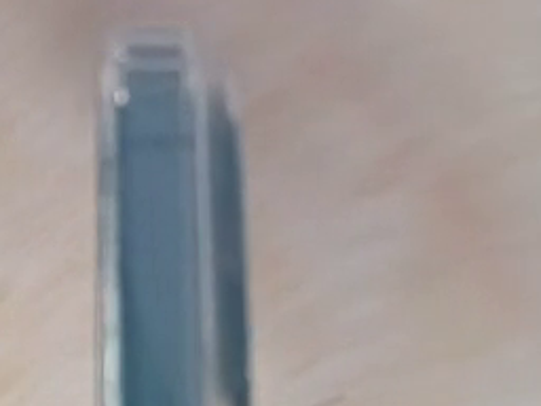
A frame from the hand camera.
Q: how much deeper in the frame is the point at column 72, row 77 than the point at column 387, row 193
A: about 0.093 meters
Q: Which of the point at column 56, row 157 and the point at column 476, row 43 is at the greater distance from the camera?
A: the point at column 56, row 157
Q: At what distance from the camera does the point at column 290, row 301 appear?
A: about 0.339 meters
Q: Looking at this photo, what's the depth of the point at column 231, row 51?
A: about 0.393 meters
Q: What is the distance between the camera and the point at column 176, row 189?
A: about 0.091 meters
